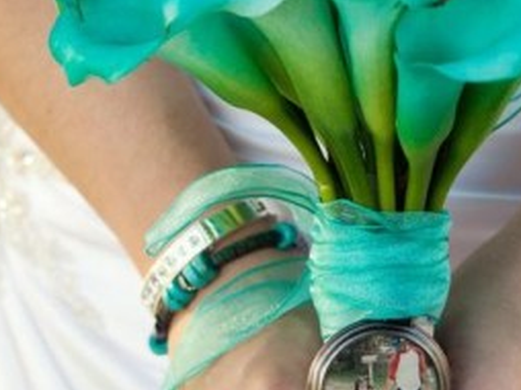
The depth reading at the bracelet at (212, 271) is 40 inches.
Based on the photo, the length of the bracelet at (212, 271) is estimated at 3 inches.
